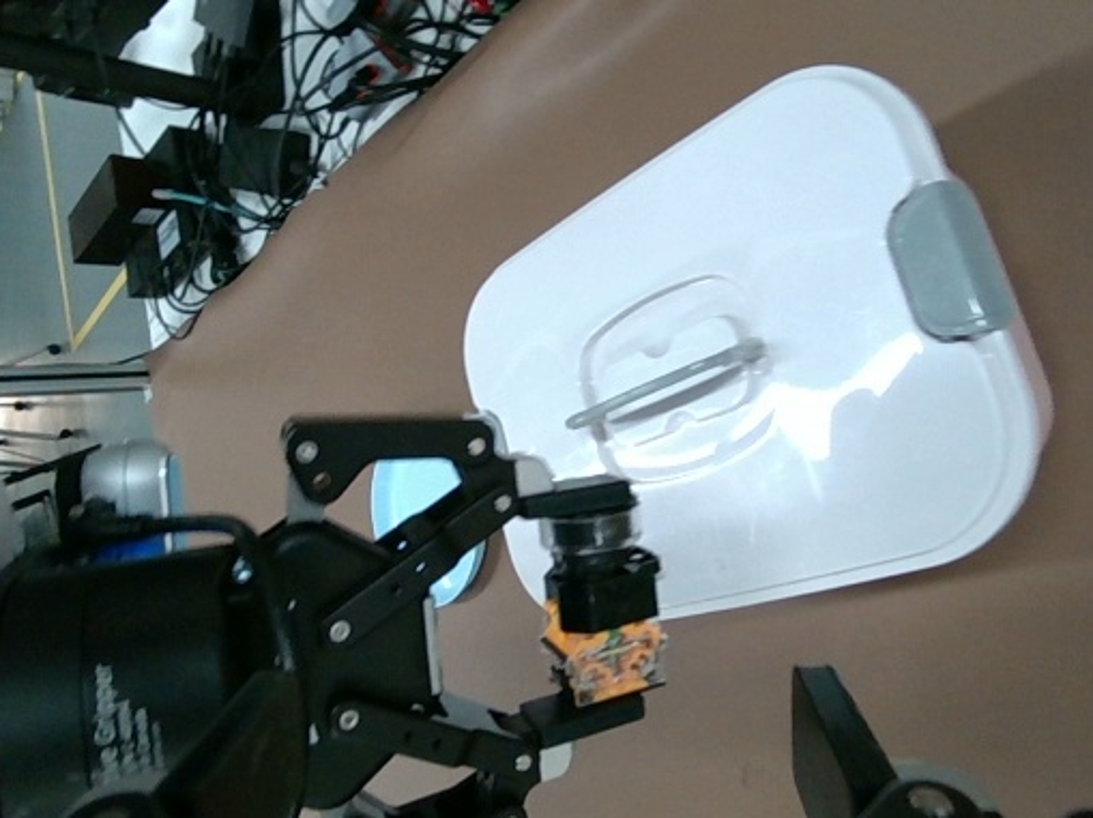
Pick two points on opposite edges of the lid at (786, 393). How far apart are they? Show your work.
Physical size ≈ 24.7 cm
Endpoints: (639, 167), (903, 572)
Size in pixels = √((903 - 639)² + (572 - 167)²) = 483 px
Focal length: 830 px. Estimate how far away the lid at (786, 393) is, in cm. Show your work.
Depth = focal length × physical size / size in pixels = 830 × 24.7 / 483 = 42.4 cm
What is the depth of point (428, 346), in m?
0.85
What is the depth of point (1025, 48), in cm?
46.1
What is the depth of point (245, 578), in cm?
20.7
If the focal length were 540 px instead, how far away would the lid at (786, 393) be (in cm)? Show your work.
Depth = focal length × physical size / size in pixels = 540 × 24.7 / 483 = 27.6 cm
